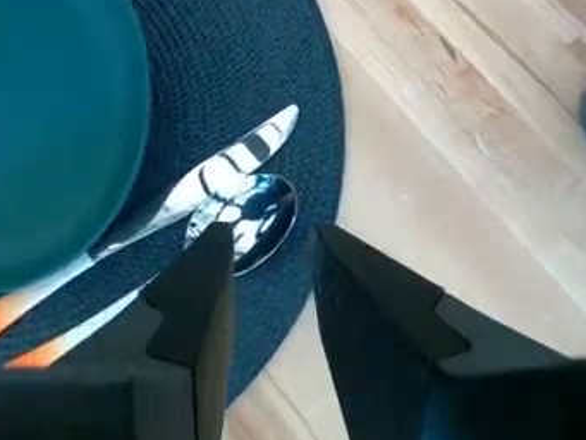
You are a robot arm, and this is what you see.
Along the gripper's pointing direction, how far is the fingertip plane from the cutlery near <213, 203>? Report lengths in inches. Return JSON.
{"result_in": 6.1}
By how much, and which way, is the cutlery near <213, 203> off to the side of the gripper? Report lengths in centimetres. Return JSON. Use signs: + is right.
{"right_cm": -1.6}
